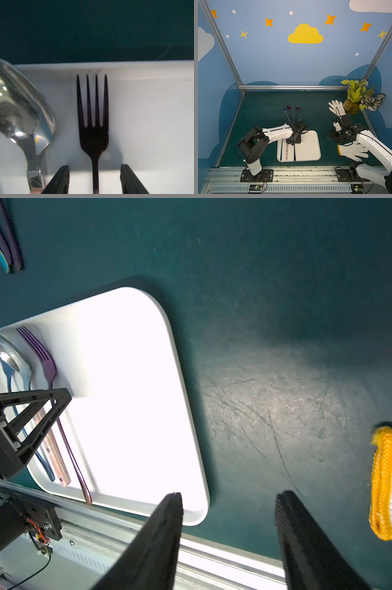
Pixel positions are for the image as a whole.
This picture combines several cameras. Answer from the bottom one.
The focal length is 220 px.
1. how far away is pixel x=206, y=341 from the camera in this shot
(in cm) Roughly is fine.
Somewhere near 17 centimetres.
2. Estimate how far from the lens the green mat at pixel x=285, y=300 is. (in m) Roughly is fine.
The camera is 0.14 metres from the green mat at pixel x=285, y=300.
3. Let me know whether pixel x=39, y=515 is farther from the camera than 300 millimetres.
Yes.
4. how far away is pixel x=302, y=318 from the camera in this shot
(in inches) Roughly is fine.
It's roughly 5 inches from the lens.
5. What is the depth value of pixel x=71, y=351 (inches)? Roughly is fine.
It's about 10 inches away.
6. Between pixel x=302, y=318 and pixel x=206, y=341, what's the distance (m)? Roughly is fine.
They're about 0.07 metres apart.
